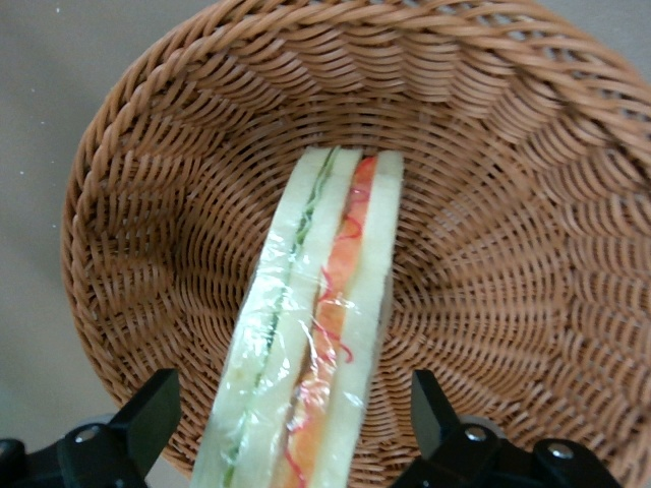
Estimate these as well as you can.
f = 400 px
1. Which object, the sandwich at (x=309, y=326) or point (x=427, y=355), has more distance to the camera?
Point (x=427, y=355)
2. Identify the one closer to the camera: point (x=72, y=206) or point (x=339, y=395).
Point (x=339, y=395)
3. Give the depth of point (x=309, y=314) relative to the camera.
14.3 centimeters
